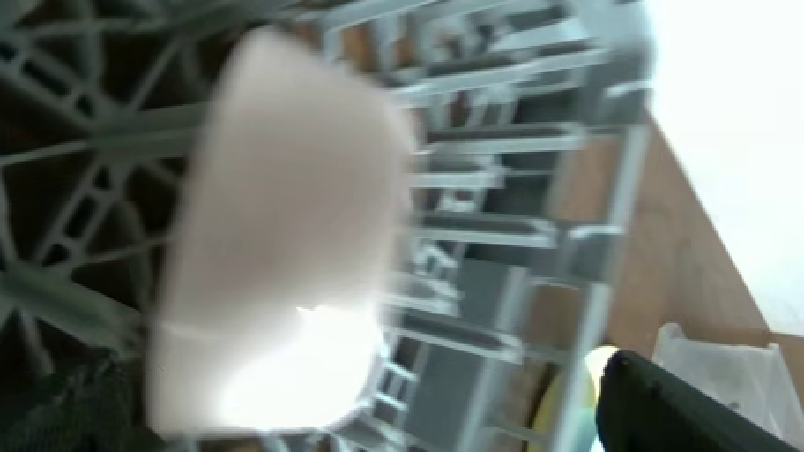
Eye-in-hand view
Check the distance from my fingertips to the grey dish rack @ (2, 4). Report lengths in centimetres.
15.8
